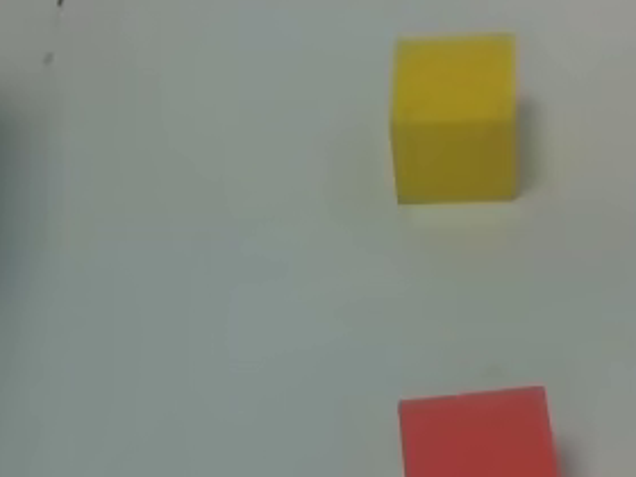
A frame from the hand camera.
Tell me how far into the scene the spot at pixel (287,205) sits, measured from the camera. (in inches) Approximately 19.5 inches.
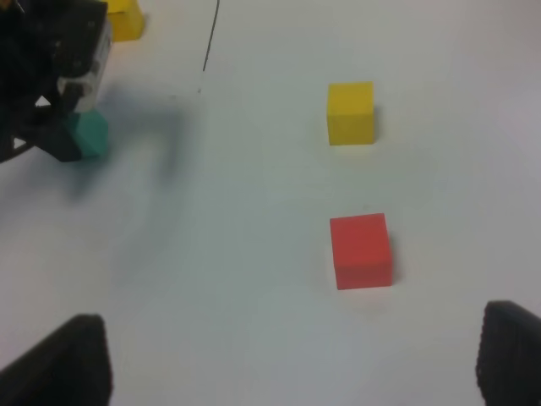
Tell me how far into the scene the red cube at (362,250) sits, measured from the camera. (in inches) Approximately 14.4 inches.
